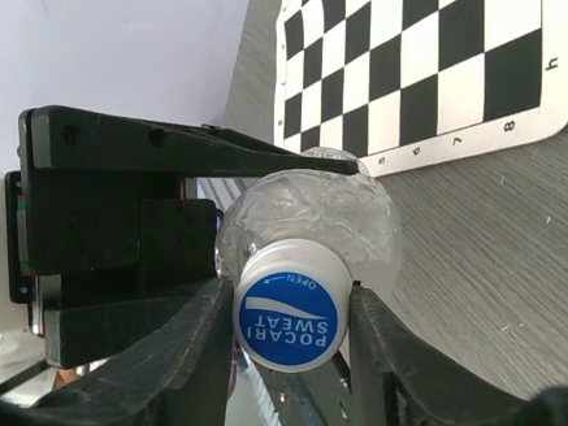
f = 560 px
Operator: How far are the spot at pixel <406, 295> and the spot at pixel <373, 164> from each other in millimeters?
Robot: around 93 mm
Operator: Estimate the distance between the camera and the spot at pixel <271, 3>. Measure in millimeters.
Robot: around 580 mm
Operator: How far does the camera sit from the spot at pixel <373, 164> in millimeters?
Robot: around 376 mm
